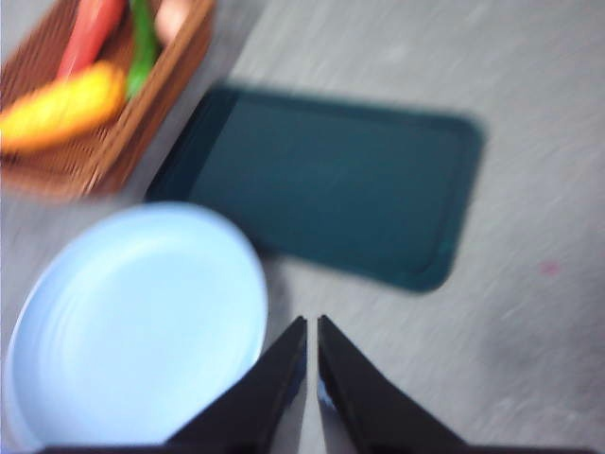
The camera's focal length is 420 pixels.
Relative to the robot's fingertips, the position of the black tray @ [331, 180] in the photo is higher.
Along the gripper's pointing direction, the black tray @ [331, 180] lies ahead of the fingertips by 0.24 meters.
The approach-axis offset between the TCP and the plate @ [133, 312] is 0.19 meters.
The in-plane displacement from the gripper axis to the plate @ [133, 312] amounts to 0.14 meters left and 0.12 meters down.
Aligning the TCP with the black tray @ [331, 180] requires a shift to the right.
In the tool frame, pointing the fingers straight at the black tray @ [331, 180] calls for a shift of 0.02 meters right and 0.02 meters down.
